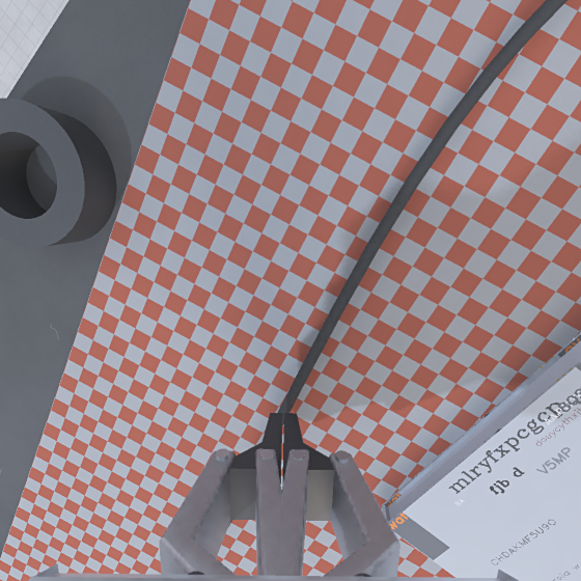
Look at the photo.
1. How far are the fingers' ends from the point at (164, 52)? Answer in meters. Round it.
0.16 m
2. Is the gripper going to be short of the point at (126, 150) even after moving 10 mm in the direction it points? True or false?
true
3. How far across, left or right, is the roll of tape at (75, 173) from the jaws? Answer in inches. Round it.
left 3 in
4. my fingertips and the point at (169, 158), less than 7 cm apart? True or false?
false
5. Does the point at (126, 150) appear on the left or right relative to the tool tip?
left
